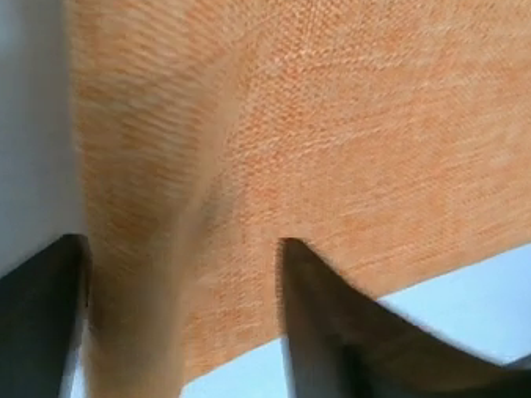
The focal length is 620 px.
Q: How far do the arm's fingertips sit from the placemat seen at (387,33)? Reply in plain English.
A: The gap between the jaw tips and the placemat seen at (387,33) is about 3.4 in.
